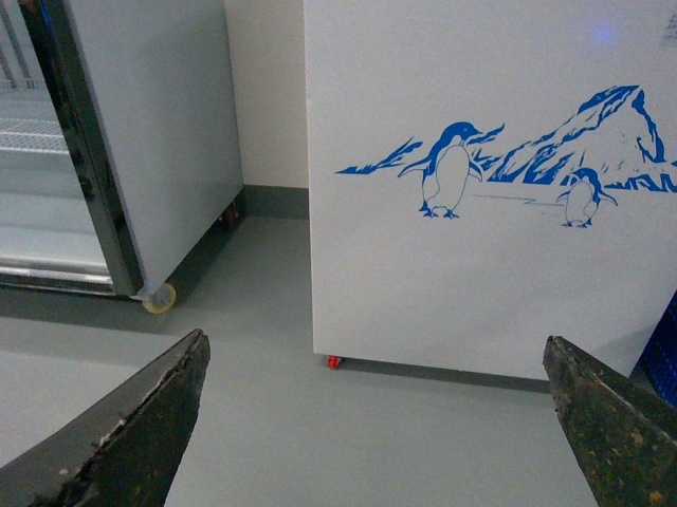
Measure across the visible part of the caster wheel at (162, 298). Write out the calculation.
Actual span ≈ 7.1 cm
Edges: (149, 311), (174, 289)
Span in pixels = √((174 - 149)² + (311 - 289)²) = 33 px
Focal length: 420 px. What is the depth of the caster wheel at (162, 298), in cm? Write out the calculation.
Distance = focal length · actual span / span in pixels = 420 · 7.1 / 33 = 90.4 cm
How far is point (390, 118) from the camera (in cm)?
49.4
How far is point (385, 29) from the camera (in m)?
0.450
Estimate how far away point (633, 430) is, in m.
0.073
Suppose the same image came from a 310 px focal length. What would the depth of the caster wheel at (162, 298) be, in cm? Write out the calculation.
Distance = focal length · actual span / span in pixels = 310 · 7.1 / 33 = 66.7 cm
